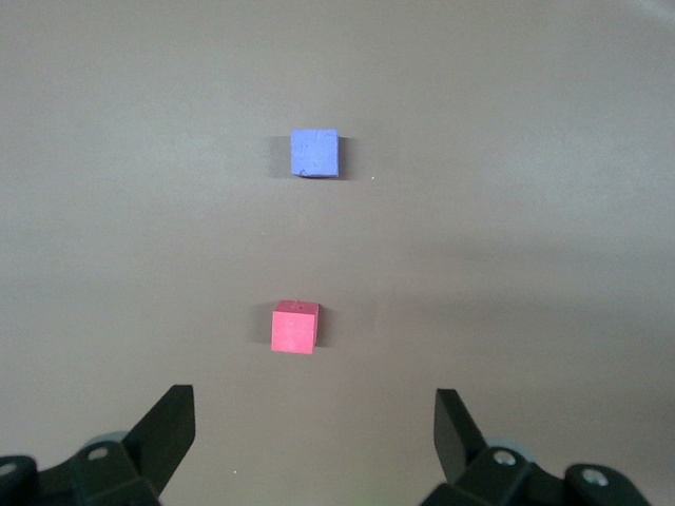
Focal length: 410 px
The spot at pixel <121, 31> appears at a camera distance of 58cm.
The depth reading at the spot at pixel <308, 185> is 60cm.
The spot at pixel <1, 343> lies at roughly 65cm from the camera.
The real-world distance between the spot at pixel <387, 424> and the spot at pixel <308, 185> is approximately 40cm.
